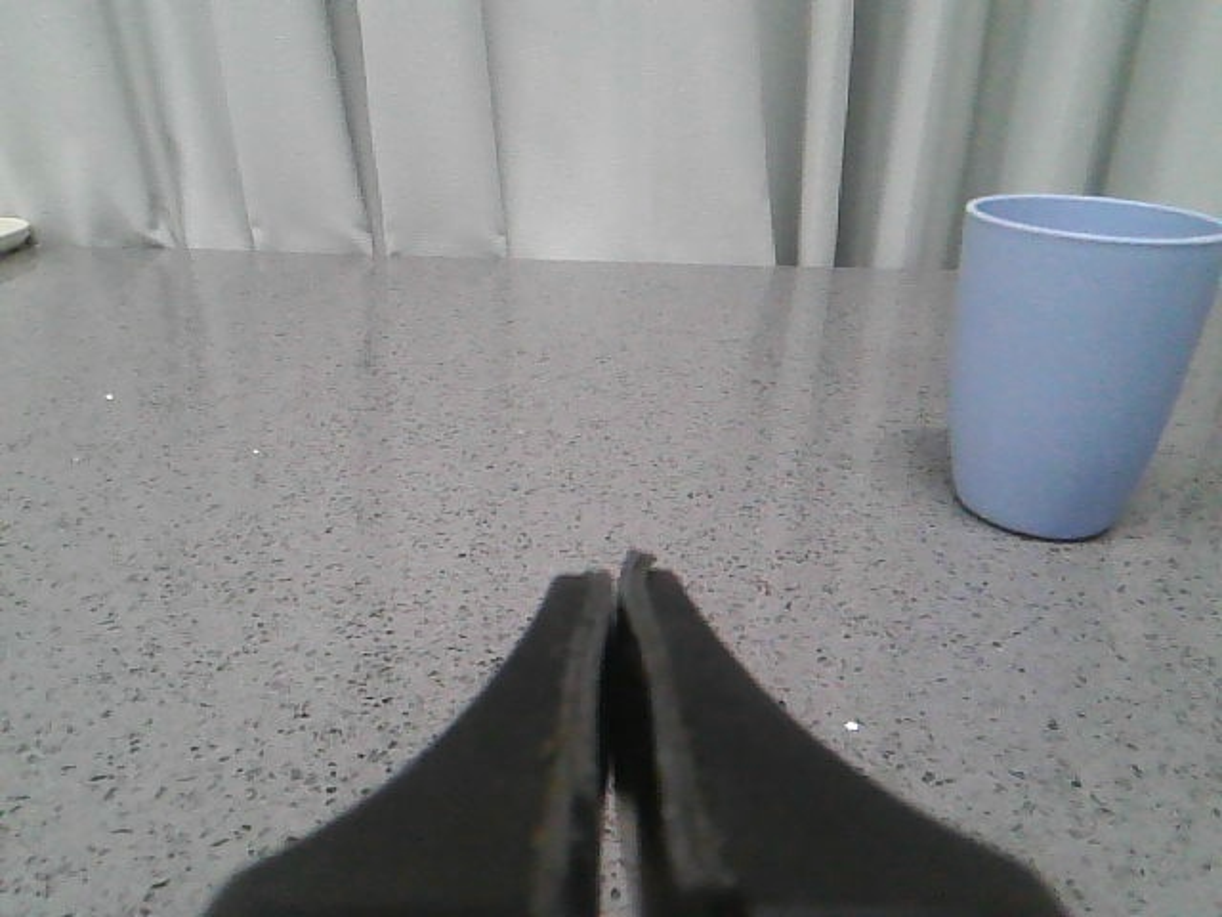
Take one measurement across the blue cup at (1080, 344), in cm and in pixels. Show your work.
Actual size ~ 12.0 cm
Edges: (1055, 539), (1099, 198)
Apparent size = sqrt((1099 - 1055)**2 + (539 - 198)**2) = 344 px
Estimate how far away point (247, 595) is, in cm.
27.8
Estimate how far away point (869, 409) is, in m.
0.425
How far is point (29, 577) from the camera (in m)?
0.284
